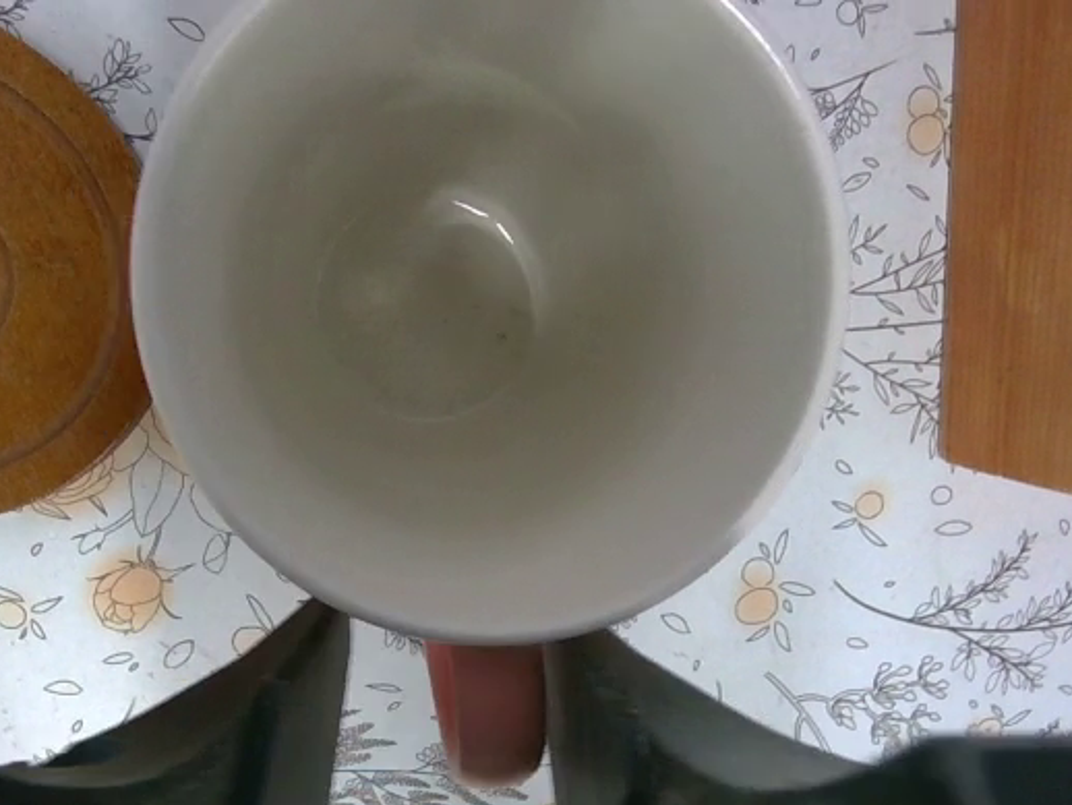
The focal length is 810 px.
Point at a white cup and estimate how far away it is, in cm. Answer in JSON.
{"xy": [491, 267], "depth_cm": 15.8}
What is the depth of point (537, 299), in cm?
15.6
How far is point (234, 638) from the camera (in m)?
0.211
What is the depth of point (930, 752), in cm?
3.4
